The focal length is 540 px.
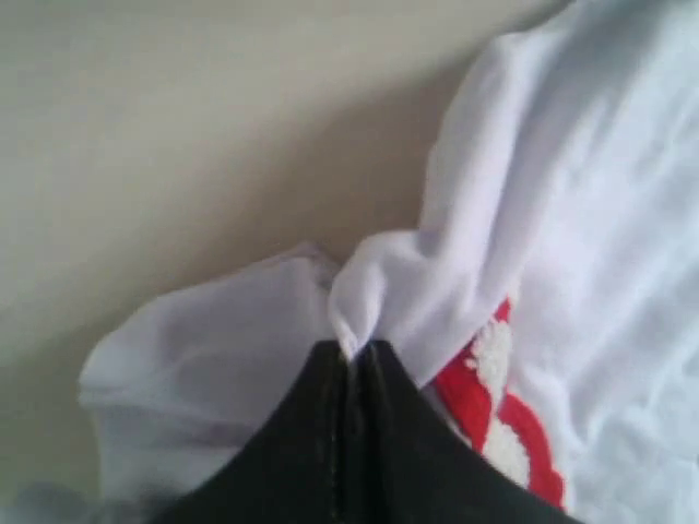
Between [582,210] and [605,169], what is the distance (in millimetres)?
17

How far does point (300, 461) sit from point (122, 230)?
0.13 meters

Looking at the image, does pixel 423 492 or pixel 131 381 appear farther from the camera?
pixel 131 381

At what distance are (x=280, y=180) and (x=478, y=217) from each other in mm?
66

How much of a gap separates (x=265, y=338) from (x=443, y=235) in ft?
0.21

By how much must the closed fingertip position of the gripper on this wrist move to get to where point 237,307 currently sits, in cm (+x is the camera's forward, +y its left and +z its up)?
(4.9, 3.6, 1.0)

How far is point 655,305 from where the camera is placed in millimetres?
204

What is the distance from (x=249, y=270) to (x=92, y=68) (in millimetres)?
79

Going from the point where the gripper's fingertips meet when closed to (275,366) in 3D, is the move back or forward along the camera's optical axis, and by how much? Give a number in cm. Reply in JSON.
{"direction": "forward", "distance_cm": 4.7}

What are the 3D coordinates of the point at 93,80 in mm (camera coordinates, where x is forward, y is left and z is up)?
(168, 79, 49)

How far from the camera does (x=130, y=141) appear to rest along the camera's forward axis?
0.566 ft

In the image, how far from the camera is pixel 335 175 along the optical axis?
18.3cm

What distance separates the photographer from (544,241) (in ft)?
0.62

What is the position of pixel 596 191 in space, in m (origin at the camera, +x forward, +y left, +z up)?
(0.196, -0.090, 0.017)

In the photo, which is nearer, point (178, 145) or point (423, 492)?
point (423, 492)

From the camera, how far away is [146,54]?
169mm

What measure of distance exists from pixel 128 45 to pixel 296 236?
7.9 cm

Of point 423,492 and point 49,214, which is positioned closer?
point 423,492

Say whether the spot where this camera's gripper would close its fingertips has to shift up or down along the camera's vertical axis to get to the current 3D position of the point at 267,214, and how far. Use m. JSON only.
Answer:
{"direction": "up", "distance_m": 0.040}

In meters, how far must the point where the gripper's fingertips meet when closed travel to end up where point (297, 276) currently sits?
0.06

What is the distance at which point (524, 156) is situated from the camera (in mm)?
183

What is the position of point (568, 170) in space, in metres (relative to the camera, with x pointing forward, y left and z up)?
(0.186, -0.076, 0.023)

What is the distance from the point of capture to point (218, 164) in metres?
0.18

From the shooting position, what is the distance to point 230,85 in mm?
174

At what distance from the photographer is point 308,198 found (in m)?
0.18
